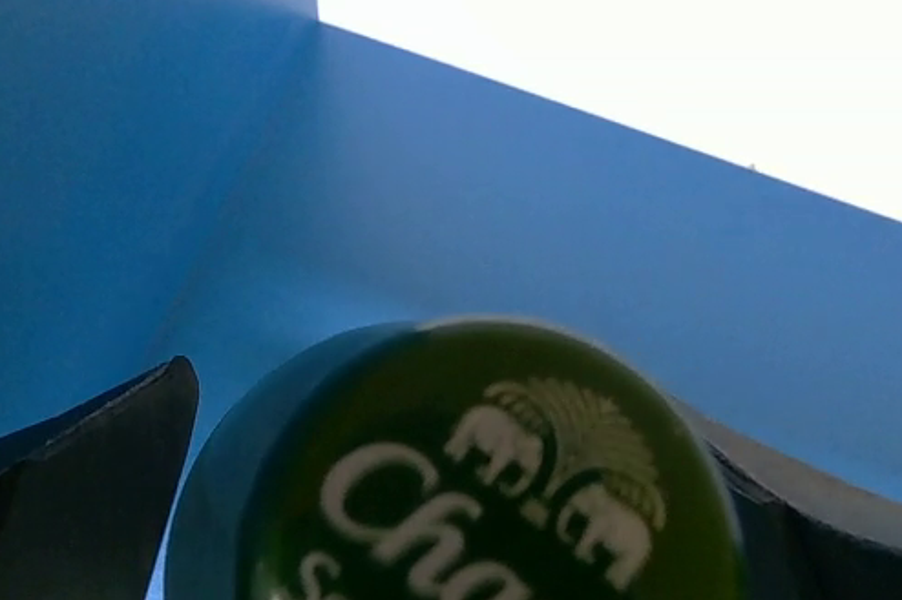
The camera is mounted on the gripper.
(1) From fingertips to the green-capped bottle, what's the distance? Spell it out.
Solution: eight centimetres
